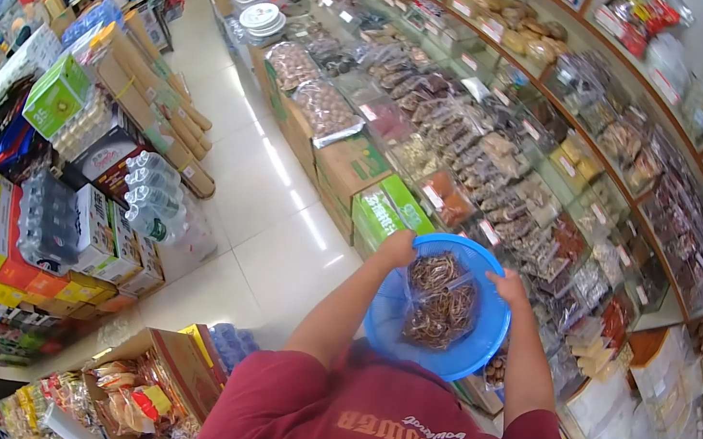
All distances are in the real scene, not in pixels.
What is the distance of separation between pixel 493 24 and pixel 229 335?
1635 mm

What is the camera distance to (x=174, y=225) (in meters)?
1.31

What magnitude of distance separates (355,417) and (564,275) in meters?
0.89

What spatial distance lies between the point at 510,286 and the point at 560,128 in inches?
31.40

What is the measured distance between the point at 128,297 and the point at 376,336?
70.09 inches

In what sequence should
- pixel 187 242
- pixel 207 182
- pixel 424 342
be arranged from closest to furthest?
pixel 424 342 < pixel 187 242 < pixel 207 182

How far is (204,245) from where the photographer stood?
5.189 feet

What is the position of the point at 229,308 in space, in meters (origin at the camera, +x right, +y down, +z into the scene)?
(-0.848, 0.625, 1.871)

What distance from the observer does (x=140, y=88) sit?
1100 mm

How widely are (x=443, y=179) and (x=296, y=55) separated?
2.970 ft

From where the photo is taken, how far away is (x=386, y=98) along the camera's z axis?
1.20 m

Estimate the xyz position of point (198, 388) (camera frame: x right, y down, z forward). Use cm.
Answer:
(-42.6, 46.6, 63.7)

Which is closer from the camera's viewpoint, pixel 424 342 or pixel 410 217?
pixel 424 342

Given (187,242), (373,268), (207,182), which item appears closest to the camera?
(373,268)

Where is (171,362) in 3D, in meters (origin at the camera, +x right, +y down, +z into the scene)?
(-0.478, 0.379, 0.608)

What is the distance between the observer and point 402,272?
2.434 feet

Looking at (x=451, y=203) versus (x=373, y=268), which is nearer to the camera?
(x=373, y=268)

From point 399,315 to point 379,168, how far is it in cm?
59.4

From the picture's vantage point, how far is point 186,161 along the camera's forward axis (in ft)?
4.94

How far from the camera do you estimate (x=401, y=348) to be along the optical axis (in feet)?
2.24

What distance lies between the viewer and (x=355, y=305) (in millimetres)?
513

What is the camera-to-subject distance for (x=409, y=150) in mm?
1087

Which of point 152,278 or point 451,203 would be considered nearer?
point 451,203
